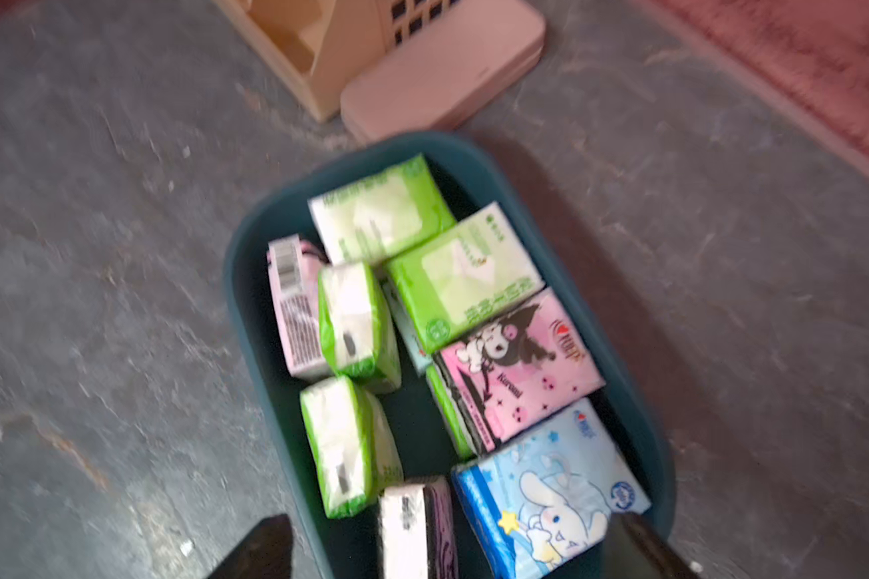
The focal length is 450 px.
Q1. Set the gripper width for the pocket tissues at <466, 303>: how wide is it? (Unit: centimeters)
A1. 5.2 centimeters, roughly.

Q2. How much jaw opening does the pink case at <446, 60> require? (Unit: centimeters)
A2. I'd say 7.3 centimeters.

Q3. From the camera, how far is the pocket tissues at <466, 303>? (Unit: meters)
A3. Approximately 0.239 meters.

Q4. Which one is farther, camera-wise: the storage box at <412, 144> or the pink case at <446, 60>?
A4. The pink case, I'd say.

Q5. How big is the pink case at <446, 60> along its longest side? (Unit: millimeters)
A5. That's around 168 millimeters.

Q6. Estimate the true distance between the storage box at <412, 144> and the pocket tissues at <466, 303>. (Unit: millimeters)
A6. It's about 98 millimeters.

